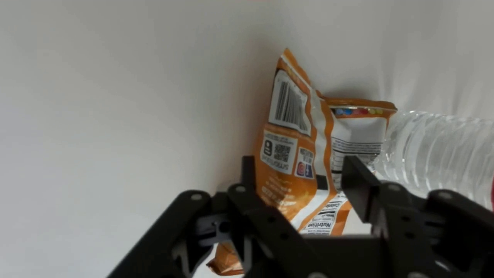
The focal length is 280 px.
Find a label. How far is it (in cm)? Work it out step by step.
Pixel: (278, 149)
Edge pixels: (261, 149), (295, 156)
Size in the image = √((295 − 261)² + (156 − 149)²) = 35 px
Physical size ≈ 2.0 cm
Depth = focal length × physical size ÷ size in the image = 280 × 2.0 ÷ 35 = 16.0 cm
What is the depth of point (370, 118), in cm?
20.7
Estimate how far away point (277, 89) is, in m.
0.16
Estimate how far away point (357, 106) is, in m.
0.20
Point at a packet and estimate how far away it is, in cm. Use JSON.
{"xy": [321, 128], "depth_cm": 18.8}
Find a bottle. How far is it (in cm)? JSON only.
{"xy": [436, 155], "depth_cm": 19.6}
